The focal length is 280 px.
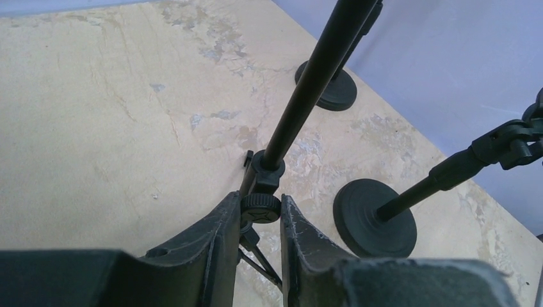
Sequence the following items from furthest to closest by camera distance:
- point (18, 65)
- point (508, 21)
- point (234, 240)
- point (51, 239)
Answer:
point (508, 21), point (18, 65), point (51, 239), point (234, 240)

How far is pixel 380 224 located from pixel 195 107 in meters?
0.27

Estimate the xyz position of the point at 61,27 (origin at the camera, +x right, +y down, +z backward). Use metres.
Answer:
(-0.287, -0.171, -0.364)

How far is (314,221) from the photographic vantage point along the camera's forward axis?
0.32 meters

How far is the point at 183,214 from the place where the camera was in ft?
0.91

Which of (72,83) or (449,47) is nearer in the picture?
(72,83)

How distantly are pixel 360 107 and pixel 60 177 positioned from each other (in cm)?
42.2

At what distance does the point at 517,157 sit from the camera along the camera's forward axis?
7.63 inches

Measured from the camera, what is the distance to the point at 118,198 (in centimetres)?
26.6

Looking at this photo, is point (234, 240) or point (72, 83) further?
point (72, 83)

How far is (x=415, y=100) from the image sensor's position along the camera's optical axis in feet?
1.62

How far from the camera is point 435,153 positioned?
1.529 ft

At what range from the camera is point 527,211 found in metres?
0.45

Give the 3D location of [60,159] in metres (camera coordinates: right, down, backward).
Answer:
(-0.214, 0.004, -0.270)

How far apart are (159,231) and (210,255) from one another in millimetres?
215

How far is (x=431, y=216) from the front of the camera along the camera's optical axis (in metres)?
0.38

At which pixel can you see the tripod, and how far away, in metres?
(303, 96), 0.103 metres

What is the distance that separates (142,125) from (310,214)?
223 mm
